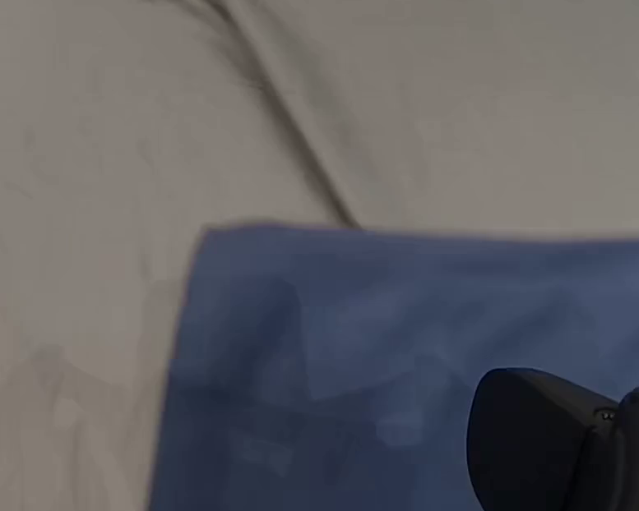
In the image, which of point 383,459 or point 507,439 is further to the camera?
point 383,459

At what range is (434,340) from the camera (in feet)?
0.464

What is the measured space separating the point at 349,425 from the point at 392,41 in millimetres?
186

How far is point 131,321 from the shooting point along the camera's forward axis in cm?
15.6

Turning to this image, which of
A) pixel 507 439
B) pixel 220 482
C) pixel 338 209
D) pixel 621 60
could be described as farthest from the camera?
pixel 621 60

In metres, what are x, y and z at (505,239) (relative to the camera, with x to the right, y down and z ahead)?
(0.070, -0.004, 0.170)

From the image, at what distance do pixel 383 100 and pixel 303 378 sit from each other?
13.0 centimetres

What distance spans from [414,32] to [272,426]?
20.4 centimetres

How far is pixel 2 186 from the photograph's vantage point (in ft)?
0.591

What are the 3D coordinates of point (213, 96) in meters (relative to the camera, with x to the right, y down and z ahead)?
(-0.049, -0.074, 0.205)

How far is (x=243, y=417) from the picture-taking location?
5.25 inches

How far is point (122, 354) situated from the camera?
0.150 metres

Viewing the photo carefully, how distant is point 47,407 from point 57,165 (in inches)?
4.30

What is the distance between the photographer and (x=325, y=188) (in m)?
0.182

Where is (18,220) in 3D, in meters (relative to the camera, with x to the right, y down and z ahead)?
(-0.128, -0.010, 0.173)

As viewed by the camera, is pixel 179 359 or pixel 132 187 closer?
pixel 179 359

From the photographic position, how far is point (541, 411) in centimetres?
8.1

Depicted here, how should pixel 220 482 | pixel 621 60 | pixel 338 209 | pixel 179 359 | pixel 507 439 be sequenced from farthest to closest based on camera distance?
pixel 621 60 > pixel 338 209 > pixel 179 359 > pixel 220 482 > pixel 507 439

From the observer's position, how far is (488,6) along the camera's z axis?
24.3 centimetres

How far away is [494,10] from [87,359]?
274 mm

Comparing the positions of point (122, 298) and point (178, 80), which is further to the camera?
point (178, 80)

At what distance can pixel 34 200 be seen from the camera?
17.7 cm

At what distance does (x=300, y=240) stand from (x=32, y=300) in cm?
10.5
